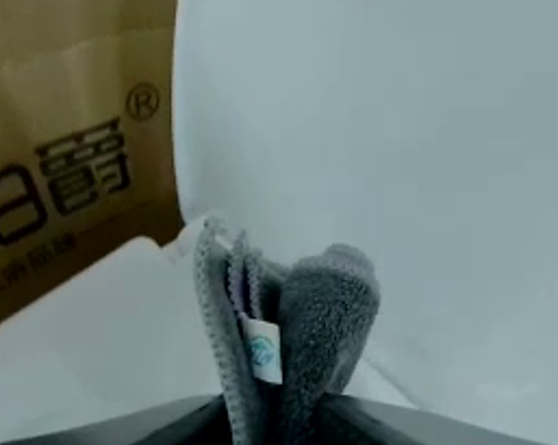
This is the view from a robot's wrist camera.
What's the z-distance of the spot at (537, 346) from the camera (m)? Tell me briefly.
It's roughly 0.10 m from the lens.
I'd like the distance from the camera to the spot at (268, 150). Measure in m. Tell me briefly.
Roughly 0.15 m.
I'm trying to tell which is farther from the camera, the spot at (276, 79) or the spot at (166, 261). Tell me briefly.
It's the spot at (166, 261).
